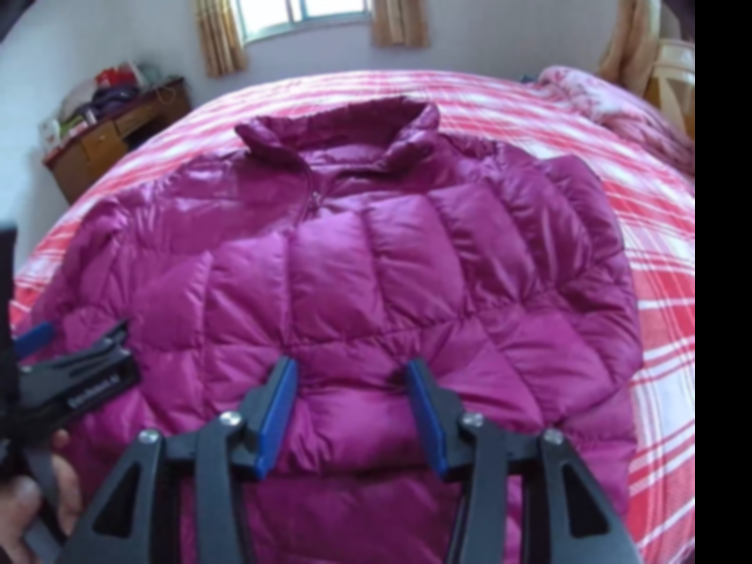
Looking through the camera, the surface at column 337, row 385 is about 0.112 meters away.
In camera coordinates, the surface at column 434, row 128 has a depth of 0.197 meters.
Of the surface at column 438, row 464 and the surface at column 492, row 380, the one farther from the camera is the surface at column 492, row 380.
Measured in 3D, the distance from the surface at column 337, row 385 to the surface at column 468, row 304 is 0.069 meters.
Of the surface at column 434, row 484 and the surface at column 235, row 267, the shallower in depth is the surface at column 434, row 484.
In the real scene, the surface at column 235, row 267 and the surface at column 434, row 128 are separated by 0.181 meters, point to point.
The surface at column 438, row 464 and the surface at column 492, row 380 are 0.051 meters apart.
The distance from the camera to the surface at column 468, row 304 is 0.123 meters.
